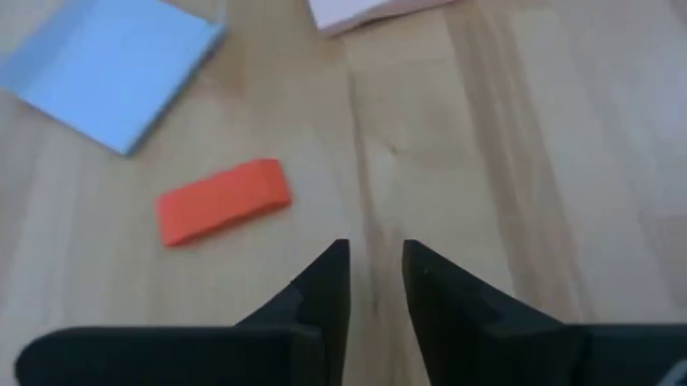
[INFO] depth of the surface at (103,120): 15 centimetres
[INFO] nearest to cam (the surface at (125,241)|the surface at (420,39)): the surface at (125,241)
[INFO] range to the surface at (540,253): 12 centimetres
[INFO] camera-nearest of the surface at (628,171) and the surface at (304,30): the surface at (628,171)
